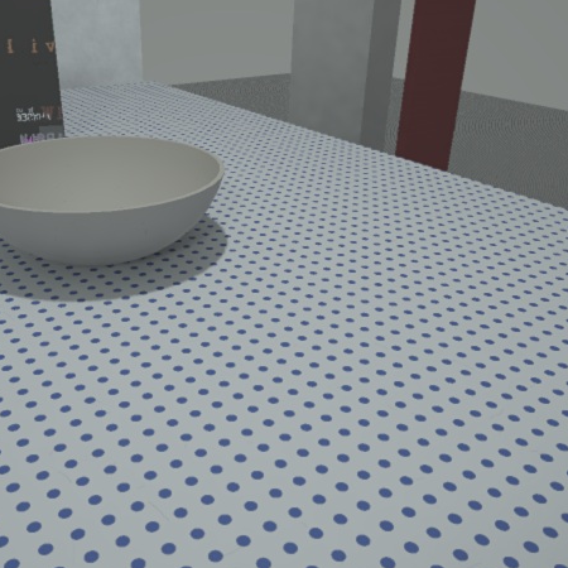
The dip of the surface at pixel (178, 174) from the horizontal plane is 60°.
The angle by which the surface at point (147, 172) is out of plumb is 34°.
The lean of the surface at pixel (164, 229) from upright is 30°.
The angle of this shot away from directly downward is 64°.
